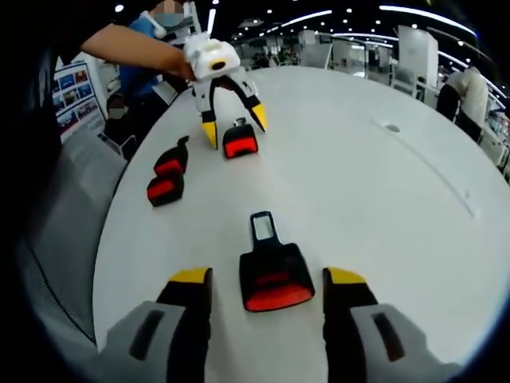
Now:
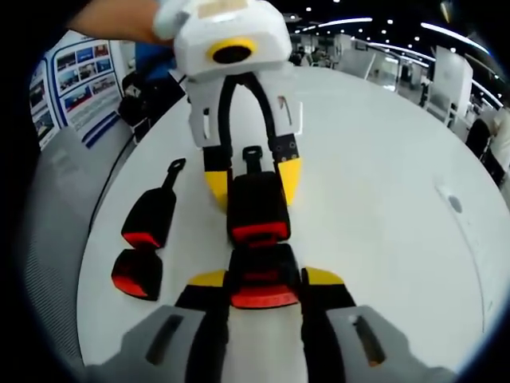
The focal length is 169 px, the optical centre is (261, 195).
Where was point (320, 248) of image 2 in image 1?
[281, 151]
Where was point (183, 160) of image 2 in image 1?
[187, 136]
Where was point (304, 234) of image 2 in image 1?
[271, 148]
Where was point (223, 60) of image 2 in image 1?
[215, 68]
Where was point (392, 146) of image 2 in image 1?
[336, 106]
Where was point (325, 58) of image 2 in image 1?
[291, 56]
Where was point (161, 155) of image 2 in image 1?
[167, 140]
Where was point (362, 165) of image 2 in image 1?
[309, 117]
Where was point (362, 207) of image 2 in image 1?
[307, 134]
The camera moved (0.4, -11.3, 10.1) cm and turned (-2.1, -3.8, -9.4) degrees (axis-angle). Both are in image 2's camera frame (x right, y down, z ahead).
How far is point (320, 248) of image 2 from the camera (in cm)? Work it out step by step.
Same point in image 1: (281, 151)
Lens distortion: too large to triangulate
Depth ≈ 13.7 cm
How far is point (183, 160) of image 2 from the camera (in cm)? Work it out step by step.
Same point in image 1: (187, 136)
Lens distortion: too large to triangulate
Depth ≈ 24.3 cm
